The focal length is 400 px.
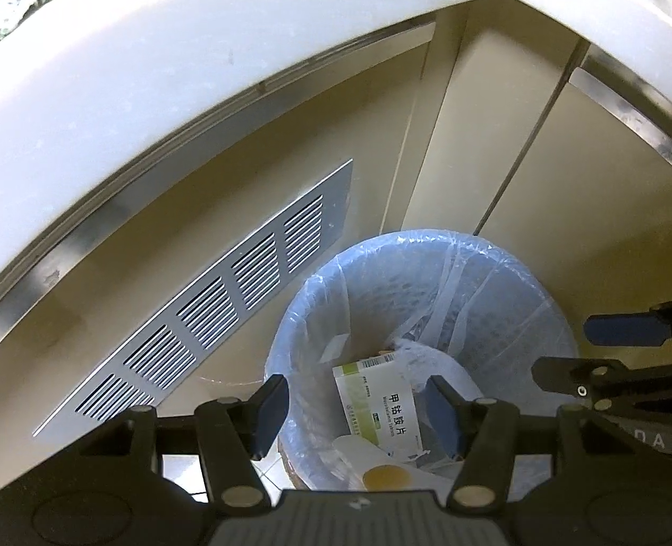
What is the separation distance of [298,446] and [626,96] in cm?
29.5

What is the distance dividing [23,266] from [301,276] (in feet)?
0.668

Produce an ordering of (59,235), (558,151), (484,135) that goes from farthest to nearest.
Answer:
(484,135)
(558,151)
(59,235)

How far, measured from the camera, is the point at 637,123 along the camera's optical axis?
0.530 feet

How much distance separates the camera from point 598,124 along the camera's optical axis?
0.185 meters

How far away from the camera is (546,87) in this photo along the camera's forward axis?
0.198 meters

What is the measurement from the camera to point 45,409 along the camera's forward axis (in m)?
0.142

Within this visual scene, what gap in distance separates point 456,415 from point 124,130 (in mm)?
110

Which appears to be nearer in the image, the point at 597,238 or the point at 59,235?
the point at 59,235

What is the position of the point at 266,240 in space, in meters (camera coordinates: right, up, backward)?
(-0.038, 0.017, -0.212)

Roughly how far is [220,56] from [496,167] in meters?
0.241

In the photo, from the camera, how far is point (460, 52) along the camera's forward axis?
22.5 cm

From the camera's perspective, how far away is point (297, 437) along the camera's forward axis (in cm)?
24.9

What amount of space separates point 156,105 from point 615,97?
0.221 m

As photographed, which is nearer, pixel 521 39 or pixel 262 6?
pixel 262 6

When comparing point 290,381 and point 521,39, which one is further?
point 290,381

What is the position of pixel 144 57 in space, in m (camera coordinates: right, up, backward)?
(-0.039, 0.044, -0.065)

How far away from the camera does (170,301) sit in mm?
179

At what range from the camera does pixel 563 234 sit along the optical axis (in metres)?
0.259

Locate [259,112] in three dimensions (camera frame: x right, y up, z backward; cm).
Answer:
(-3.0, 6.1, -14.2)

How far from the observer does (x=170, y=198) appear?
5.39 inches

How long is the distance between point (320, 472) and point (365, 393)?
13.6 cm

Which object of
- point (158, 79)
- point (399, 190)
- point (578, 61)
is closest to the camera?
point (158, 79)
